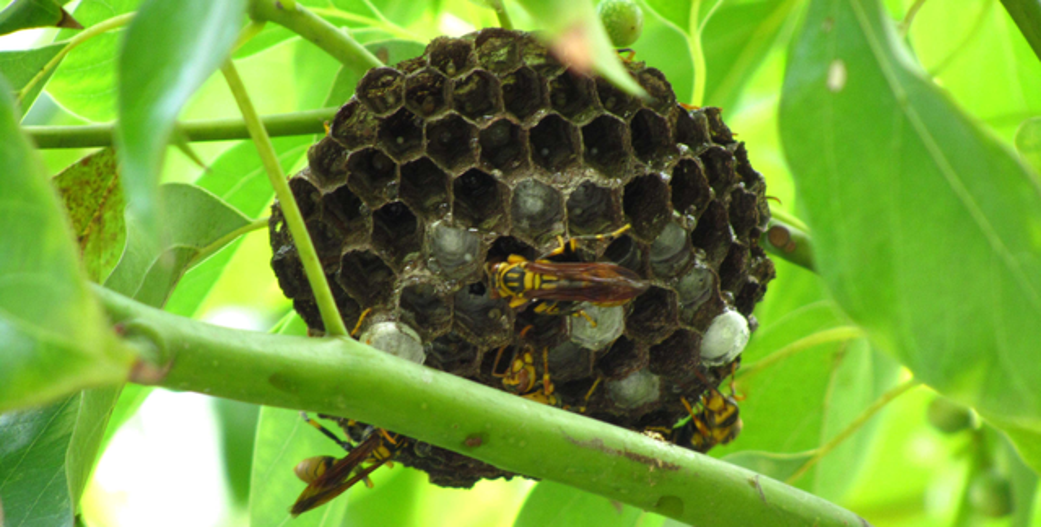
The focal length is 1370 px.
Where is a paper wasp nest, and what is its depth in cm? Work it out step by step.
Location: (524, 191)
Endpoints: (295, 176), (768, 278)
Span in the image = √((768 - 295)² + (278 - 176)²) = 484 px
True span ≈ 6.1 cm
Distance = focal length · true span / span in the image = 1370 · 6.1 / 484 = 17.3 cm
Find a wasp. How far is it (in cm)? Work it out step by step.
Location: (565, 282)
Endpoints: (488, 280), (646, 282)
Span in the image = √((646 - 488)² + (282 - 280)²) = 158 px
True span ≈ 1.9 cm
Distance = focal length · true span / span in the image = 1370 · 1.9 / 158 = 16.5 cm
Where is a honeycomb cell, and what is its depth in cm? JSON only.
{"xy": [396, 233], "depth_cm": 17.7}
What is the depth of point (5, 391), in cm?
11.1
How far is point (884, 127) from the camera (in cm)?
14.3
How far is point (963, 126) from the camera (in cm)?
13.9
